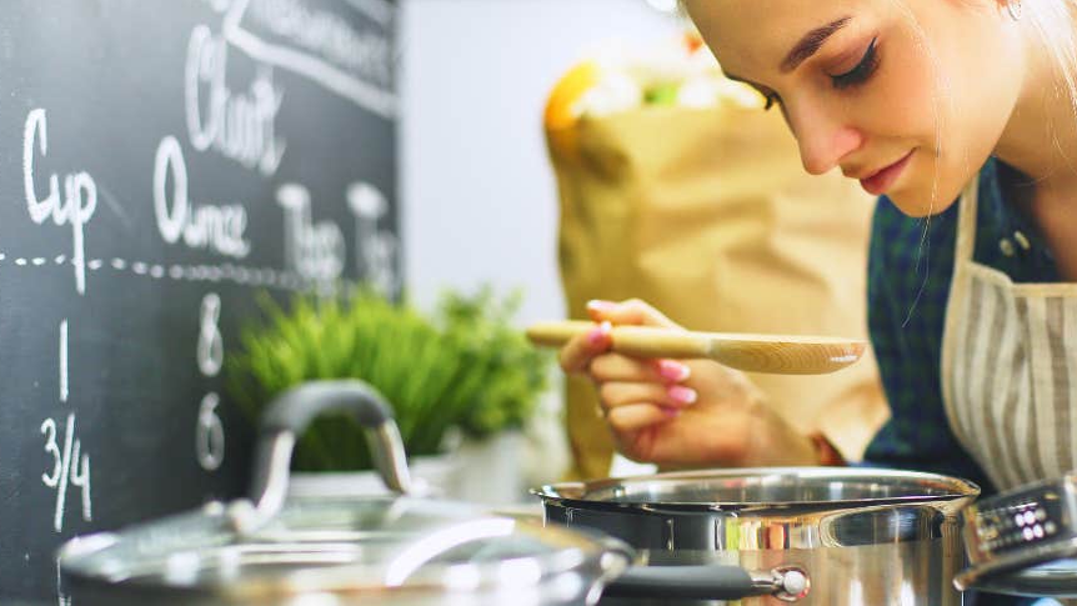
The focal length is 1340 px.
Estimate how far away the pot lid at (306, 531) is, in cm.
49.6
